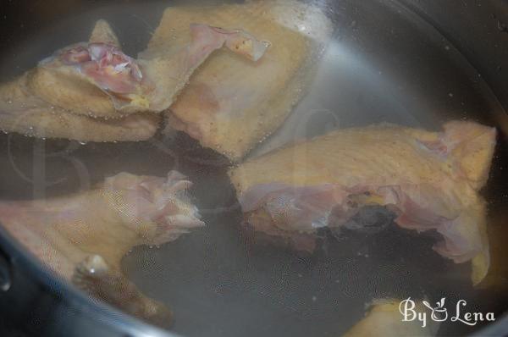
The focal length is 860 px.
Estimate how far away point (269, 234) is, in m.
0.47
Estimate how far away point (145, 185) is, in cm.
44.1
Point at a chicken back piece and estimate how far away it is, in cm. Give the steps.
Location: (377, 179)
Edges: (234, 185), (483, 185)
Size in the image = 483 - 234 = 249 px
Actual size ~ 13.5 cm
Depth = focal length * actual size / size in the image = 860 * 13.5 / 249 = 46.6 cm
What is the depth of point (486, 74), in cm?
54.0
